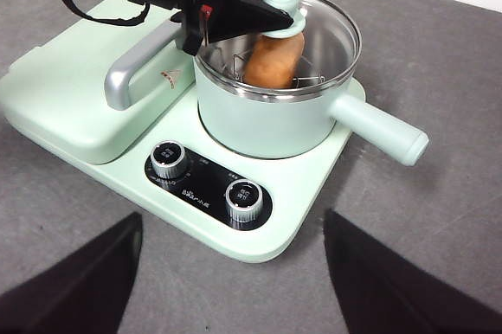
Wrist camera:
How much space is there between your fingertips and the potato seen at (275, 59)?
26.0 cm
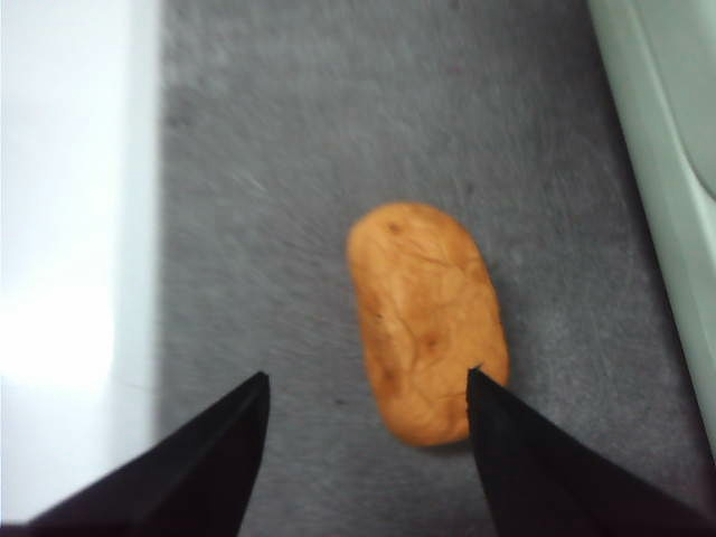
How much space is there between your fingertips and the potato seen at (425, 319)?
5.2 cm
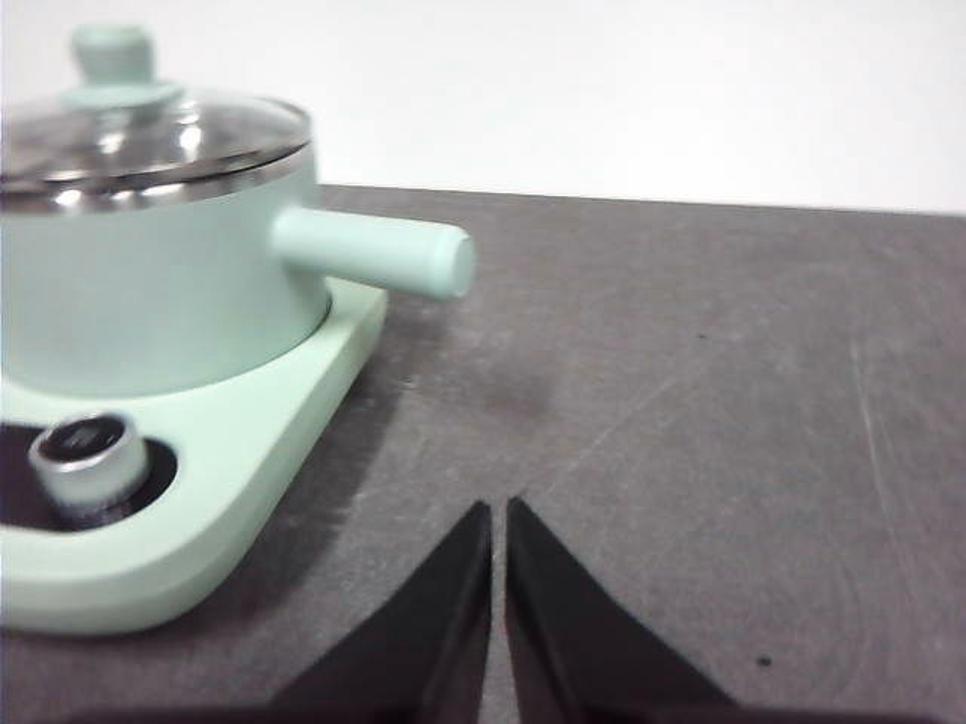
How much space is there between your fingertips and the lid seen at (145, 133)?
23.4 cm
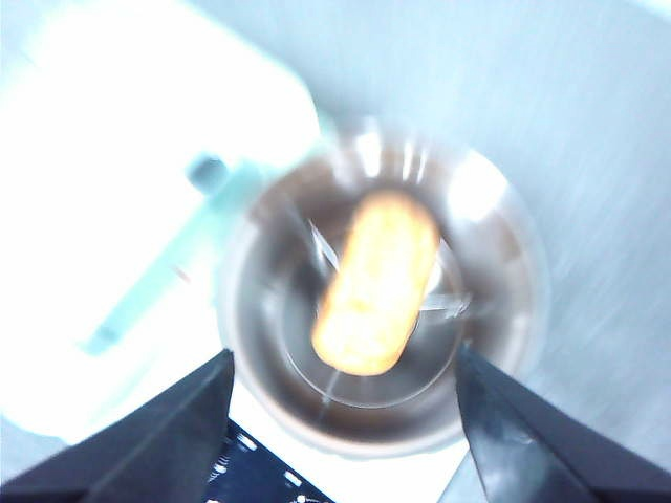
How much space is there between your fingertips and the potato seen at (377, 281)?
10.3 cm
